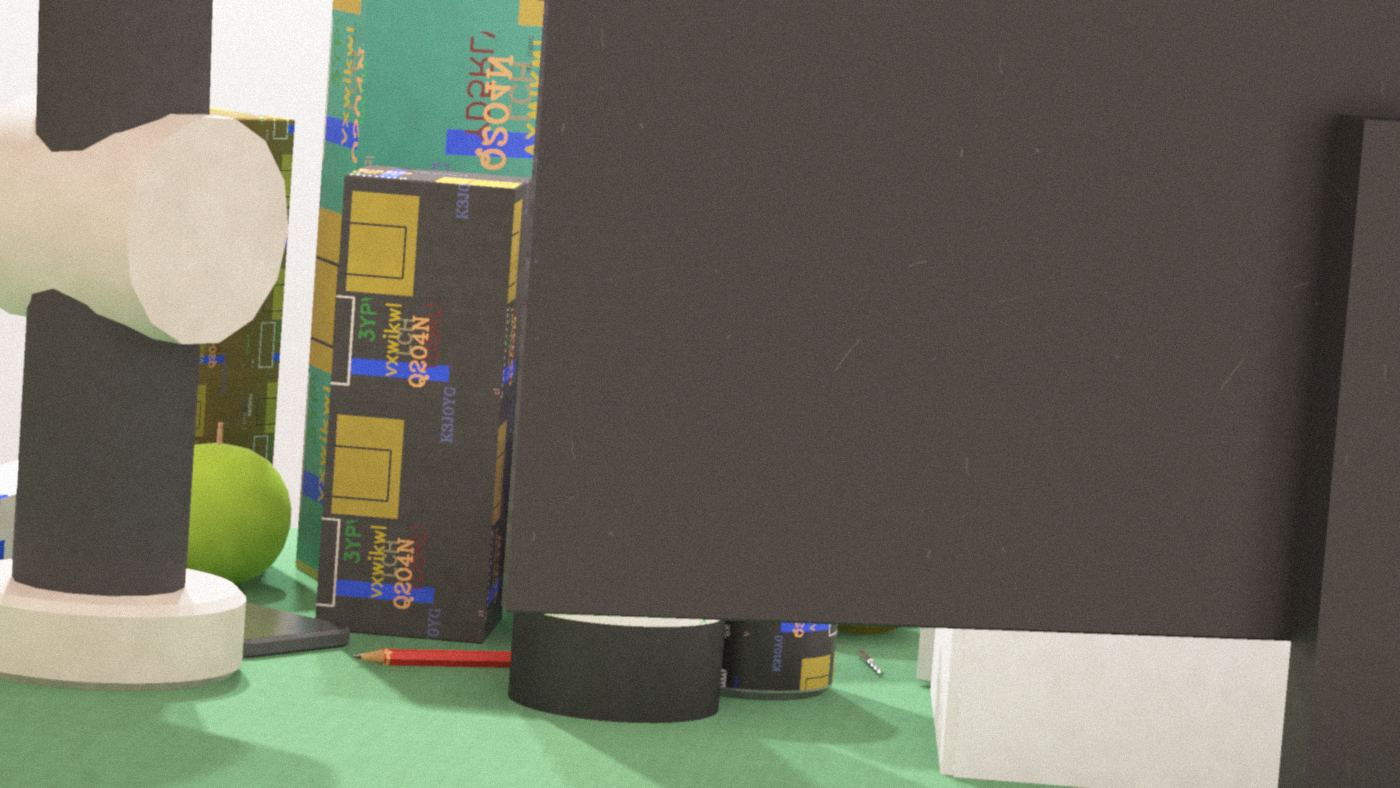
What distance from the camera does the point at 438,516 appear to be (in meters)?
2.03

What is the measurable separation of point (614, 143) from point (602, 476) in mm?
112

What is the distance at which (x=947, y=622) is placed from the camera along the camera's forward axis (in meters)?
1.58

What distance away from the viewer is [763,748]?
6.058ft

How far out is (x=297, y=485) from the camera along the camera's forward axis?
106.08 inches

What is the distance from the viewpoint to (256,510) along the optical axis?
211.0 cm

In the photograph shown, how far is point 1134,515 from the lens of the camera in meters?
1.59

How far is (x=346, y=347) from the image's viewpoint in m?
2.02

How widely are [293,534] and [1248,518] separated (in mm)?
807

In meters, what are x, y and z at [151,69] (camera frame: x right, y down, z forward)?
(-0.220, -0.130, 1.855)

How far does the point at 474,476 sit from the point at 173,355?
0.632 feet

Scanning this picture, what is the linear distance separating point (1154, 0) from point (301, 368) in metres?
1.19

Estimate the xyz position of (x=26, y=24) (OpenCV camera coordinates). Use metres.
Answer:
(-0.392, -0.215, 2.689)

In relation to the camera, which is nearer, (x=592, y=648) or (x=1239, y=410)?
(x=1239, y=410)

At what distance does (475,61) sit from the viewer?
2.15 meters

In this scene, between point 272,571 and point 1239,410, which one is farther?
point 272,571

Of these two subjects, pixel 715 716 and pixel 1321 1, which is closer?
pixel 1321 1
